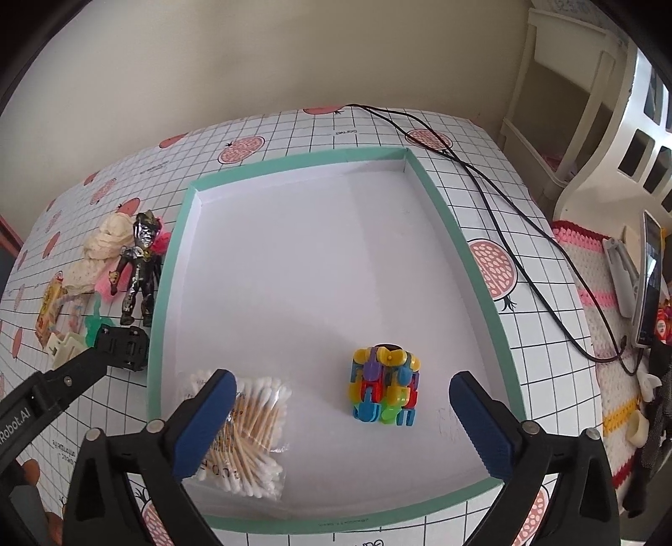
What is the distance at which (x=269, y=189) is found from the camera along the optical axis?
24.5 centimetres

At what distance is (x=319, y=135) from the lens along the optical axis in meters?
0.30

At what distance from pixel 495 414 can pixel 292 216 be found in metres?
0.21

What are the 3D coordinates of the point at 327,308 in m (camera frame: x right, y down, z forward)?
(-0.010, 0.009, 0.183)

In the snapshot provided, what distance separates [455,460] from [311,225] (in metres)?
0.21

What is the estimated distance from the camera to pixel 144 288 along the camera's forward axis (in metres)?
0.17

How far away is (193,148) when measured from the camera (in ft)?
1.05

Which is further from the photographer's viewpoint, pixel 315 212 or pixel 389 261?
pixel 315 212

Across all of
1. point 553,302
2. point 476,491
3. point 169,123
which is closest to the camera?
point 476,491

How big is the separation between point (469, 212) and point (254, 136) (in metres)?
0.31

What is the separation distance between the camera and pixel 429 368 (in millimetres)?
161

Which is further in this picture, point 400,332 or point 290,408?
point 400,332

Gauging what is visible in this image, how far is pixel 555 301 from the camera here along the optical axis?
0.18m

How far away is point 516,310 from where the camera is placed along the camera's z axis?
18.0 cm

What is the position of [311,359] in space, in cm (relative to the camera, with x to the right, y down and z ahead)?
(-1.9, 4.1, 16.6)

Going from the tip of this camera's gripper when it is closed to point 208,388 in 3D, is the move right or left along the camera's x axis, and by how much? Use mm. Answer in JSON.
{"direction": "left", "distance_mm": 51}

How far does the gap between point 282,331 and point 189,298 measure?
3.52 inches

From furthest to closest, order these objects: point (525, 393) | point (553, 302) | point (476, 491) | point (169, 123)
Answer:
1. point (169, 123)
2. point (553, 302)
3. point (525, 393)
4. point (476, 491)

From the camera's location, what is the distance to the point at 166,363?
15.3cm

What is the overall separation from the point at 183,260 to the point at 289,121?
281mm

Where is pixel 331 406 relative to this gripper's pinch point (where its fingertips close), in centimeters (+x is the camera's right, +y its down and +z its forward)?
(-0.7, 3.2, 2.3)

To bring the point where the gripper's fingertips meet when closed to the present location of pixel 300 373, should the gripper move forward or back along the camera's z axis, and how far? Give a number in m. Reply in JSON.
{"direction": "forward", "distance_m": 0.033}

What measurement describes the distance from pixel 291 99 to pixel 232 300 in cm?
42.2

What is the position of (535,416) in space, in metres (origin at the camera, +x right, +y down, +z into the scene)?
(0.148, 0.091, 0.139)

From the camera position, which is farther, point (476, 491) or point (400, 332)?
point (400, 332)

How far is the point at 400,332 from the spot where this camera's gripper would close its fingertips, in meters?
0.06

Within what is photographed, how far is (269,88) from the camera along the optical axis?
353mm
